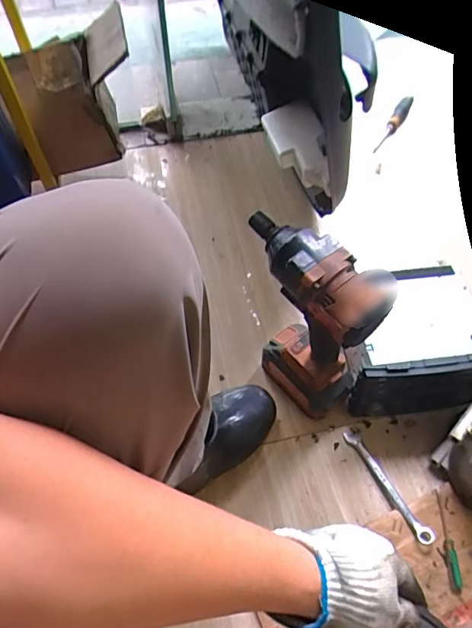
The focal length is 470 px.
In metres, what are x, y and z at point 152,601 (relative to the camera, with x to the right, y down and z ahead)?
(-0.044, 0.151, 0.247)

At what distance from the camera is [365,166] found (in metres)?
1.005

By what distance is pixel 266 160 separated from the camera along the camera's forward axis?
3.331 feet

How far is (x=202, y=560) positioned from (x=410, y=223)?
941 millimetres

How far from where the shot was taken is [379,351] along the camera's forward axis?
652mm

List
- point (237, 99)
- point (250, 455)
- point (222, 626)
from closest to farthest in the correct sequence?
point (222, 626), point (250, 455), point (237, 99)

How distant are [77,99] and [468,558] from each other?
0.898 meters

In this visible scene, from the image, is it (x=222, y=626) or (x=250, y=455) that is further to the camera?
(x=250, y=455)

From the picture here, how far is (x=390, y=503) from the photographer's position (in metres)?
0.646

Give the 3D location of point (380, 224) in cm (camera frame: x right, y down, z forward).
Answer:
(30.3, -18.8, 98.9)

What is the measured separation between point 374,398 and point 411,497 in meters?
0.147

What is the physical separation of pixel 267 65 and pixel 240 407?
1.955 feet

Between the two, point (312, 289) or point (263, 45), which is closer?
point (312, 289)

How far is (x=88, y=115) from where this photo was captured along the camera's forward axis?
0.796 m

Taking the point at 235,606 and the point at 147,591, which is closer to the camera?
the point at 147,591

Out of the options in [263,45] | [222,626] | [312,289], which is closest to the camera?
[312,289]

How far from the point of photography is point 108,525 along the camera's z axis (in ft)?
0.767

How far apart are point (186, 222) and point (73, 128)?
0.897 ft

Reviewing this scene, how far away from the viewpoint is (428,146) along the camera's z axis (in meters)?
1.273

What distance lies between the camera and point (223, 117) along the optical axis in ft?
3.877

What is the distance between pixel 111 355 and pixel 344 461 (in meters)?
0.525

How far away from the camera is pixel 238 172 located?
1004mm

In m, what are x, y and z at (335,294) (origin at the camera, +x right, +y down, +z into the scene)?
(0.106, -0.021, 0.502)
